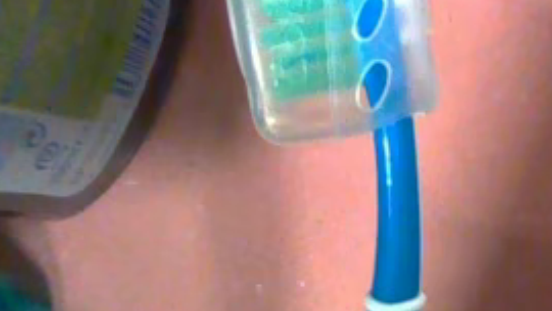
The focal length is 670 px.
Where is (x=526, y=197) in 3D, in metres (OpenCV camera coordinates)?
(0.063, 0.010, 0.160)

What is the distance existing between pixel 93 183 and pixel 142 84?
0.028 m

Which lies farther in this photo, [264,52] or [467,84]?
[467,84]

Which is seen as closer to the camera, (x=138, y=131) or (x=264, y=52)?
(x=264, y=52)

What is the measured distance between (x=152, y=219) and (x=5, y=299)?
4.4 centimetres

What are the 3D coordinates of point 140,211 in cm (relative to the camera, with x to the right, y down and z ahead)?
(-3.6, 1.5, 18.2)

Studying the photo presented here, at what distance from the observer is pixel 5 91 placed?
0.120 metres

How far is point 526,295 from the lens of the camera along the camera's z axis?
159 millimetres

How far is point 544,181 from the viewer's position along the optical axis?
0.159 meters

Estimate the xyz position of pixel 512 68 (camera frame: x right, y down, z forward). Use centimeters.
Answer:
(5.9, -2.2, 16.2)

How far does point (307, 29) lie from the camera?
0.287 ft

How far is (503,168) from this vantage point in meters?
0.162

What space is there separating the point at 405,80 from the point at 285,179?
0.304 ft

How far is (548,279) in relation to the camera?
15.8 cm

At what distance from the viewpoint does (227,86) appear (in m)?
0.178

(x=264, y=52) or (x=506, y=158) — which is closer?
(x=264, y=52)

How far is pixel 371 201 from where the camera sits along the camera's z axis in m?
0.169

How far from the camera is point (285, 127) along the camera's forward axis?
0.089 meters

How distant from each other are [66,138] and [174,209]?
0.141 feet

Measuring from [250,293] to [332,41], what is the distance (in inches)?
4.03
